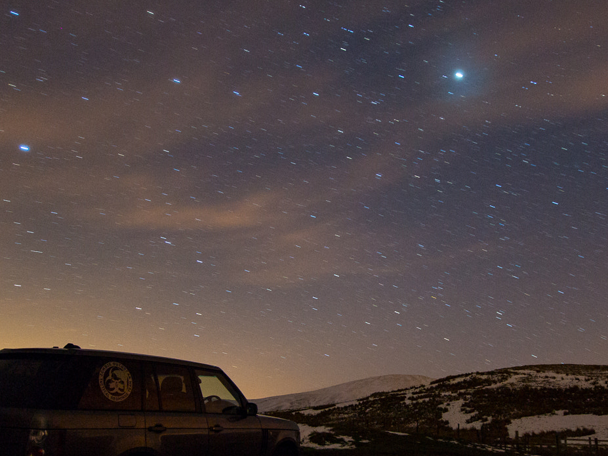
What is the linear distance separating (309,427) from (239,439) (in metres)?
16.6

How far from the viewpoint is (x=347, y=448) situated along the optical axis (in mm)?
18018

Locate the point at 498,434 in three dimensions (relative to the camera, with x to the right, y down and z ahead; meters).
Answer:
(14.11, 14.84, 40.48)

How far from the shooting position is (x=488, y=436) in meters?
33.2

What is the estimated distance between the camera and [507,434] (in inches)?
1648

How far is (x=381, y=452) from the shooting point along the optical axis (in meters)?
17.3

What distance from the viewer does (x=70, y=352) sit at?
635 centimetres

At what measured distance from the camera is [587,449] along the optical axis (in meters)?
25.4

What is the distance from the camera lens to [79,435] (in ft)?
18.9

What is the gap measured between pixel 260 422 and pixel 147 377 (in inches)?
84.3

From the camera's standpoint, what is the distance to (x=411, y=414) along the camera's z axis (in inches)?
2710

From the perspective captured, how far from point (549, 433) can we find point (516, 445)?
17.9 metres

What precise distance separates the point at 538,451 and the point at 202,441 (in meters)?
22.4

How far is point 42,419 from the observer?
5.62 m

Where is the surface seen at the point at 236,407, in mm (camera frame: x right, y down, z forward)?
(-898, 2482, 8081)

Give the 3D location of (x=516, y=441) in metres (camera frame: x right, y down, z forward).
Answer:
(11.28, 11.27, 29.60)
